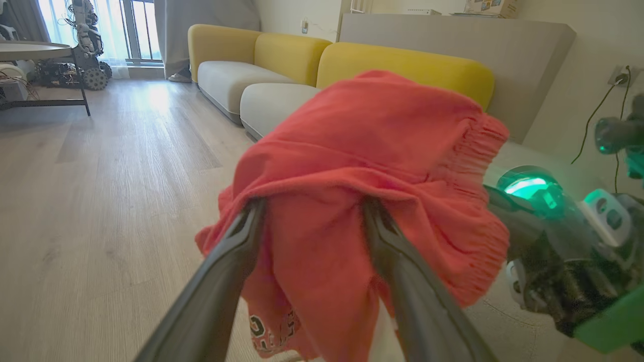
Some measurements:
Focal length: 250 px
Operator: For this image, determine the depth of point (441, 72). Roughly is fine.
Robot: 4 feet
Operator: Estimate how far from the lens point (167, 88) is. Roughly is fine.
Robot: 8 feet
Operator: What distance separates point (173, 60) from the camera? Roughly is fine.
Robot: 9 feet
